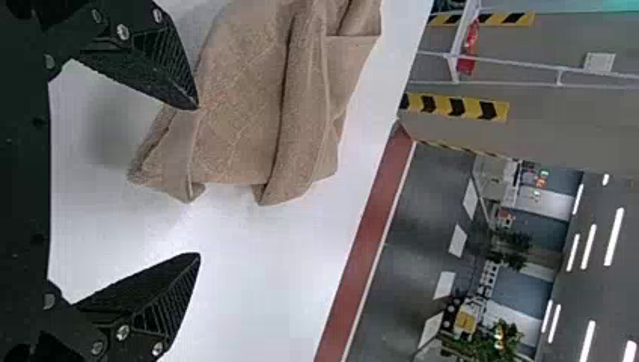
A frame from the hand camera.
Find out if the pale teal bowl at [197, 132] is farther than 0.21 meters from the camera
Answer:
I can't spot any pale teal bowl.
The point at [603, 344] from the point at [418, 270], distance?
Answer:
4.0 meters
